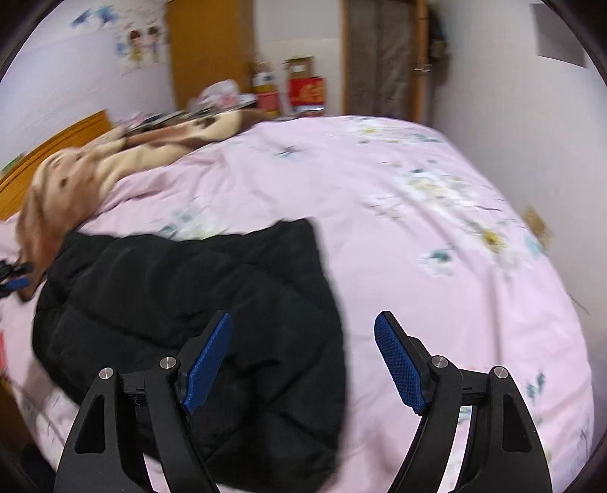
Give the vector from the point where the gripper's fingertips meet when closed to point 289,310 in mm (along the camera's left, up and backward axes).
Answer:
(11, -6, -47)

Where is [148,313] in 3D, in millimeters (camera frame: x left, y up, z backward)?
(142, -54, -179)

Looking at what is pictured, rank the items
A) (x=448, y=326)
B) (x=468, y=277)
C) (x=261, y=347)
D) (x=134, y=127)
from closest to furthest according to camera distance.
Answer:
(x=261, y=347), (x=448, y=326), (x=468, y=277), (x=134, y=127)

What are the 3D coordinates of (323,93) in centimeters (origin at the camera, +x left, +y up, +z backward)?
(-22.5, 173.6, -206.4)

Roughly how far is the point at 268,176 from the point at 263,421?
53.4 cm

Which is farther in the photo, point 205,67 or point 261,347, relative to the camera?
point 205,67

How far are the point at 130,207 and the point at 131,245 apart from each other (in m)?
0.470

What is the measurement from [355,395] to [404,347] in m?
0.171

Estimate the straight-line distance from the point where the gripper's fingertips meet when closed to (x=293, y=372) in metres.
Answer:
0.052

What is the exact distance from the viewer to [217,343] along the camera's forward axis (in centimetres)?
9.4

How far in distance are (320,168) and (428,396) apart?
22.98 inches

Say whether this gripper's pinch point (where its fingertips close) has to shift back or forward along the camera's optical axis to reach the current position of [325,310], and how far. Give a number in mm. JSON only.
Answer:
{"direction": "forward", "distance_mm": 53}

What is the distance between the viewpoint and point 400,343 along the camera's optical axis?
8.8cm

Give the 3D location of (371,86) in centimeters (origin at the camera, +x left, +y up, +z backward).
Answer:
(-84.4, 206.2, -221.7)

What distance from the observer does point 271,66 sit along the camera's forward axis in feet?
6.319

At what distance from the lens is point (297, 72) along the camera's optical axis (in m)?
1.930

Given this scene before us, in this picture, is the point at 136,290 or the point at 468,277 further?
the point at 468,277

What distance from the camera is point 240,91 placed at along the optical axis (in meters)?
1.755

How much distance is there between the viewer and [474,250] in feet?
1.000

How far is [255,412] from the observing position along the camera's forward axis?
13.5 centimetres

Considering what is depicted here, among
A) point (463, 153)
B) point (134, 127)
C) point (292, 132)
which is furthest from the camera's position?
point (463, 153)

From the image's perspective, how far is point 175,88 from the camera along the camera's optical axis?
5.670 feet

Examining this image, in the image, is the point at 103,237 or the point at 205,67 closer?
the point at 103,237

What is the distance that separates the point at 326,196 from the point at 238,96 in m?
1.774

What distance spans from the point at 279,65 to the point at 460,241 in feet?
8.723

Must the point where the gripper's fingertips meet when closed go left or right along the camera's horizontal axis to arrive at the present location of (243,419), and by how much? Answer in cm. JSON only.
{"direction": "left", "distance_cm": 4.2}

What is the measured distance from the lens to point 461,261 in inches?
12.40
